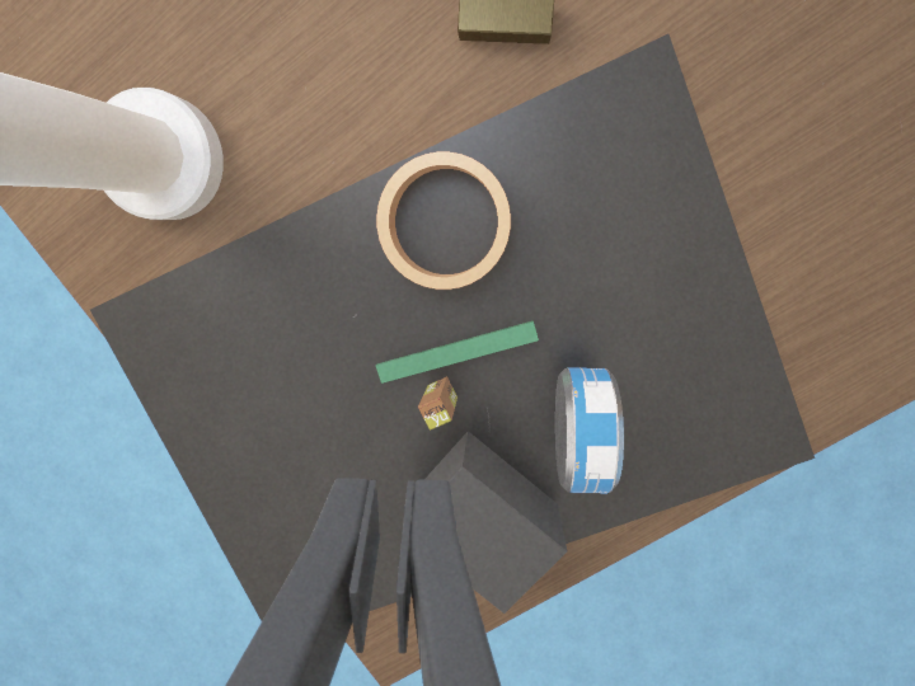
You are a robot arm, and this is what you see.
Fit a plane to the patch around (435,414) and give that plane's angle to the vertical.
~90 deg

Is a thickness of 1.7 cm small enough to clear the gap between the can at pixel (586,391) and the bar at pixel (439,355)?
yes

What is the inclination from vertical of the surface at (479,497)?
~90 deg

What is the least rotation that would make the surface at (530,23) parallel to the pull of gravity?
~90 deg

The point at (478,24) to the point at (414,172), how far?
~10.2 cm

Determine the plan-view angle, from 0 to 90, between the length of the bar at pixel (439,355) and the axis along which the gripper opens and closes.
~18 deg

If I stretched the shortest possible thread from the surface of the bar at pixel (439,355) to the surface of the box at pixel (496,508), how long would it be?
~5.6 cm

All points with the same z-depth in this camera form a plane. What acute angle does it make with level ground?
~12 deg

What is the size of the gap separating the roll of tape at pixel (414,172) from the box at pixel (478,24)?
~7.7 cm

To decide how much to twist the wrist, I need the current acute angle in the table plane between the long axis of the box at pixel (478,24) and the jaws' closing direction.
~2 deg

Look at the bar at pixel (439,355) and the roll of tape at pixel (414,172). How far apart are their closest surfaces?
~4.1 cm

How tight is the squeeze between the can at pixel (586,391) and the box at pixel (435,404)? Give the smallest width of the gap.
~7.5 cm

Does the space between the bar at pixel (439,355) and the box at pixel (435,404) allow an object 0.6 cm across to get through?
yes

